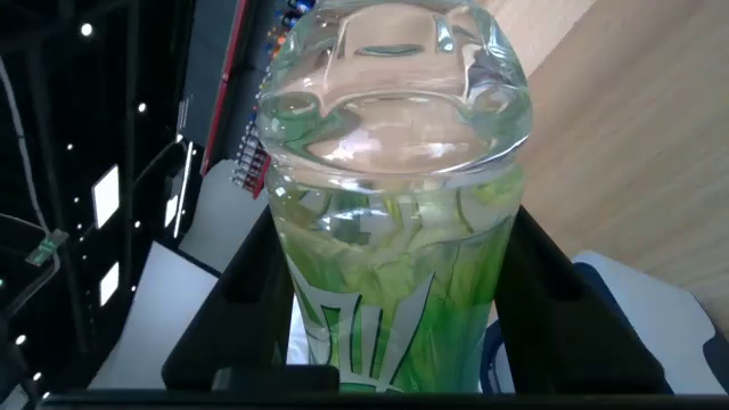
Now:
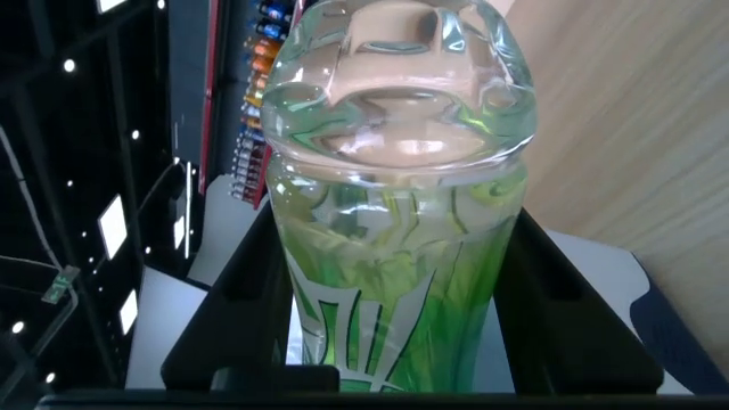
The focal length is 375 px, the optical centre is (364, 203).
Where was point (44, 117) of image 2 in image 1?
[54, 78]
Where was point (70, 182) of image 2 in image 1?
[70, 146]
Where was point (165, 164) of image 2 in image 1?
[167, 141]
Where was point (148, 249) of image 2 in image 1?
[138, 224]
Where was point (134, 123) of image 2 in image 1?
[142, 97]
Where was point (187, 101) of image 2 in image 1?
[202, 82]
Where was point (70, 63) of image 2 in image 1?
[87, 27]
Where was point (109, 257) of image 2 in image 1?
[98, 227]
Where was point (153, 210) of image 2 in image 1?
[148, 184]
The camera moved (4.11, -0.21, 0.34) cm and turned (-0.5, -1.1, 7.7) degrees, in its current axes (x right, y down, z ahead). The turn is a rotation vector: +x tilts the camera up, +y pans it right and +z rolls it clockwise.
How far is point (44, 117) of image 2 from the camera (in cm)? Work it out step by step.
Same point in image 1: (54, 78)
Lens distortion: small
Without the rotation = (54, 78) rotated by (0.5, 1.1, -7.7) degrees = (51, 118)
Shift in x = 51 − 44 = 7 px, too small to triangulate
Estimated depth ≈ 228.1 cm
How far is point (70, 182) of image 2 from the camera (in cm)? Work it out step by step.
Same point in image 1: (70, 146)
Lens distortion: small
Without the rotation = (70, 146) rotated by (0.5, 1.1, -7.7) degrees = (76, 182)
Shift in x = 76 − 70 = 6 px, too small to triangulate
Estimated depth ≈ 256.5 cm
